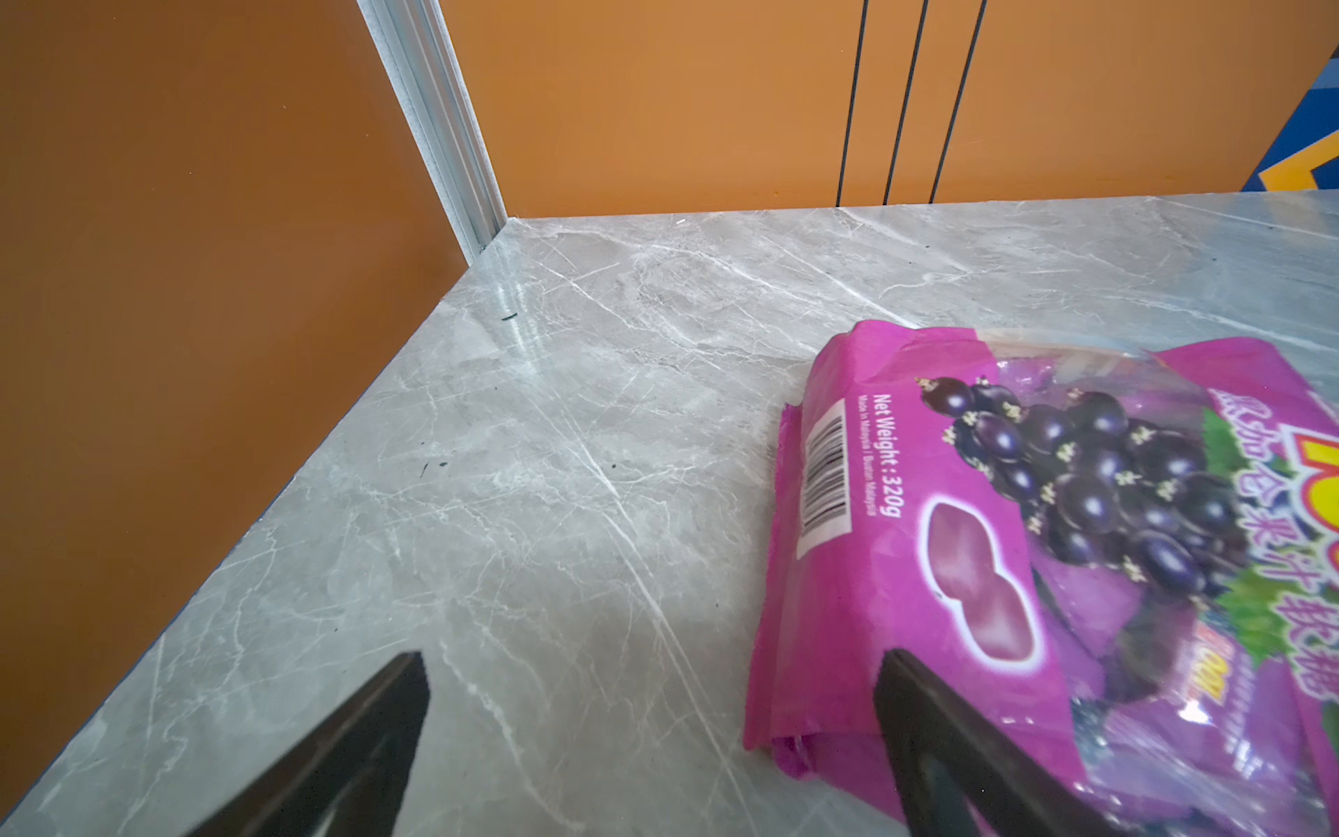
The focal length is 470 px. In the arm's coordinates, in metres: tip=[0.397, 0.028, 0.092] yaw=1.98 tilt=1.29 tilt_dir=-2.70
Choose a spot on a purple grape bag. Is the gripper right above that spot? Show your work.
Purple grape bag: pixel (1015, 552)
Where the gripper would land: (676, 779)
Gap right in the picture ≈ 0.094 m
Gap up in the picture ≈ 0.030 m
Picture right, in the arm's axes = (cos(yaw), sin(yaw)) = (cos(1.98), sin(1.98)) = (-0.398, 0.917)
Picture up, in the arm's axes = (-sin(yaw), cos(yaw)) = (-0.917, -0.398)
Move = gap right × picture right + gap up × picture up = 0.094 × (-0.398, 0.917) + 0.030 × (-0.917, -0.398) = (-0.065, 0.074) m
New position = tip + move = (0.397, 0.028) + (-0.065, 0.074) = (0.332, 0.102) m
Length of the move = √((-0.065)² + 0.074²) = 0.098 m
Lined up (within 0.02 m)? 0.098 ≥ 0.02, so no
